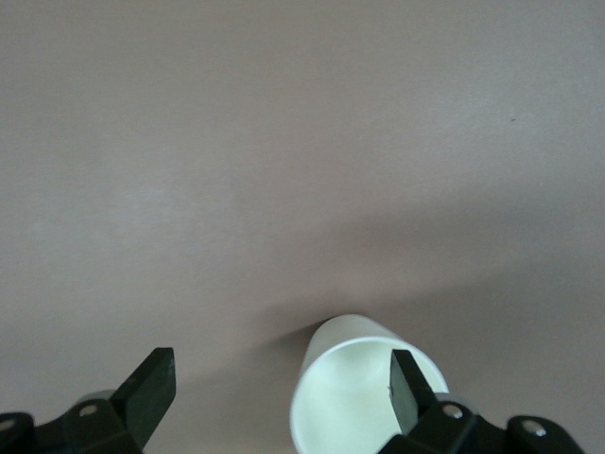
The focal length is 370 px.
### Compute the depth of point column 216, row 284 in camera coordinates. I need it in meters. Leave out the unit.
0.256

### How far is point column 166, row 72 from me, looking through this camera (meters)? Leave out the unit.
0.251

### Depth reading at point column 331, row 330 (meters)? Leave out the unit.
0.214

### Less than 0.12 metres from the camera: is that where point column 79, row 386 is? Write 1 for yes and 0 for no.
0

### What's the z-distance of point column 545, row 172 from the camera (meters)? Leave out the unit.
0.255

### distance from camera to point column 518, row 192 (meters)? Leave out the unit.
0.255

